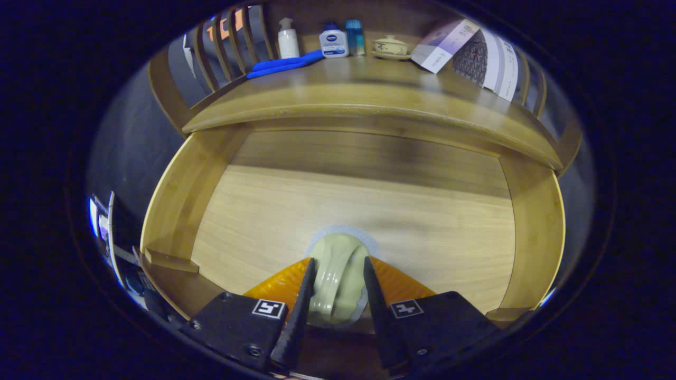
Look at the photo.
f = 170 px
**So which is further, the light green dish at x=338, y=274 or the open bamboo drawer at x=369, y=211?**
The open bamboo drawer.

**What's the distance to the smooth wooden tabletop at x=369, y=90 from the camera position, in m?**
~0.125 m.

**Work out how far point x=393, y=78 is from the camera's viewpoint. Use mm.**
~149 mm.

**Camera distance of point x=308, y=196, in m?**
~0.212 m.

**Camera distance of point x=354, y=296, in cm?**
~11.3 cm.

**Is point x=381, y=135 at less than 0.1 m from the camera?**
No.

